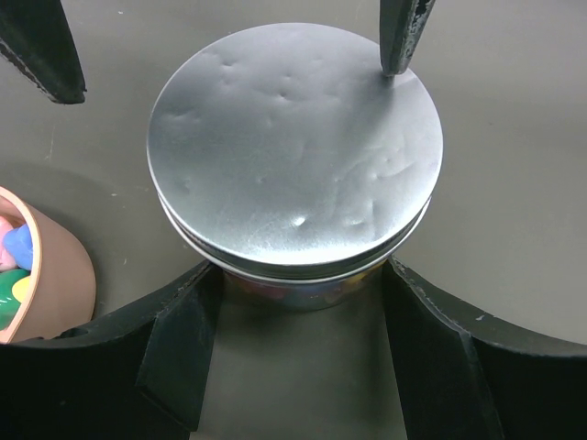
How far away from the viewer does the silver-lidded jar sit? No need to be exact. roughly 9 centimetres
